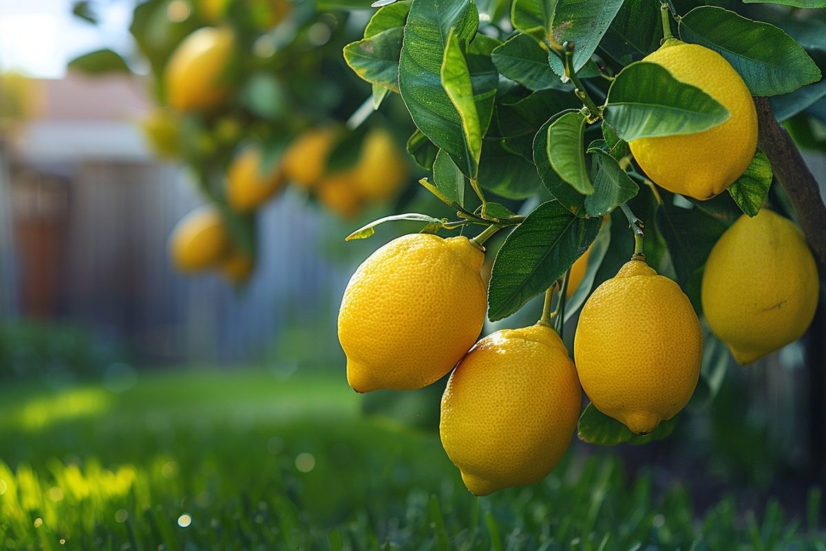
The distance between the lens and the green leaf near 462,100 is sixty-two centimetres.
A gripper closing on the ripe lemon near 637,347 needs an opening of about seven centimetres.
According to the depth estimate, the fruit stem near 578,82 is sixty-four centimetres from the camera.
